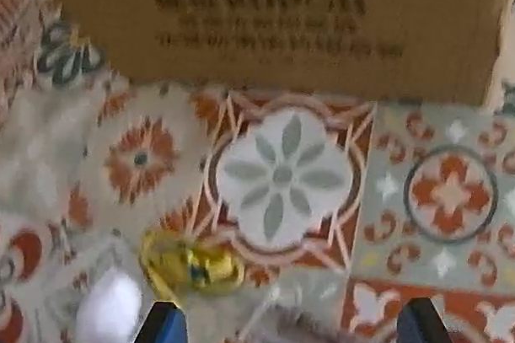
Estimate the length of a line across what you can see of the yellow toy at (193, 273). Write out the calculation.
Real size ≈ 5.6 cm
Opposite edges: (139, 258), (240, 286)
Apparent size = √((240 - 139)² + (286 - 258)²) = 105 px
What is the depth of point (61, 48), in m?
0.37
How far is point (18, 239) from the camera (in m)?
0.31
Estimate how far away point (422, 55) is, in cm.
23.7
